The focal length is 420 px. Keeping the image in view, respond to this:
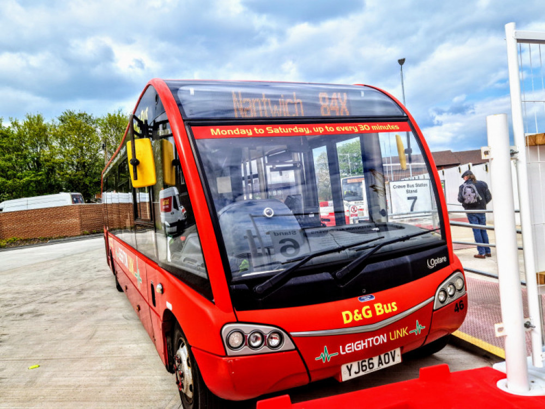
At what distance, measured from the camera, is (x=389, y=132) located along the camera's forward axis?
3.67 meters

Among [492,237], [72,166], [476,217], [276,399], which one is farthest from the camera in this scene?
[72,166]

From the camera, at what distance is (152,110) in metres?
3.65

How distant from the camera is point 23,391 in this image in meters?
4.31

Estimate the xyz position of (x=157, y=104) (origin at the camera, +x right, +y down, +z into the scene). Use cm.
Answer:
(-94, -81, 345)

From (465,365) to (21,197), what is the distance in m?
48.0

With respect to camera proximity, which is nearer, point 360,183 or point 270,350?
point 270,350

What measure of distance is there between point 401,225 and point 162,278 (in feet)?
6.72

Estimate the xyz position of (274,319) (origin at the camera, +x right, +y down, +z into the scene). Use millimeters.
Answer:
(12, 718, 2629)

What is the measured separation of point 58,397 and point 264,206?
289 cm

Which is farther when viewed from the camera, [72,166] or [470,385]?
[72,166]

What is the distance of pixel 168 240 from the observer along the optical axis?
3.51 m

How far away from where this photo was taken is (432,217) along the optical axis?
11.6ft

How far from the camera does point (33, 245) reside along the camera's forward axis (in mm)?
30078

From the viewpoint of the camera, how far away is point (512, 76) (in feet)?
8.11

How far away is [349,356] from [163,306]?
64.4 inches

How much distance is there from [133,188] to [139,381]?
2.20 m

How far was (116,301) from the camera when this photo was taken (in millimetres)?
8344

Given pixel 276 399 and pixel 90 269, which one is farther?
pixel 90 269

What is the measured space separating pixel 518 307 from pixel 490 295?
3817 millimetres

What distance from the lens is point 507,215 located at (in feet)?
7.57

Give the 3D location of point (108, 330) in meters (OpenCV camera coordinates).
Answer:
(-2.43, 1.87, 6.27)

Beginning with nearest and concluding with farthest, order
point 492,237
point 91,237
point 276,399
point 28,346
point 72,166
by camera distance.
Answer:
1. point 276,399
2. point 28,346
3. point 492,237
4. point 91,237
5. point 72,166
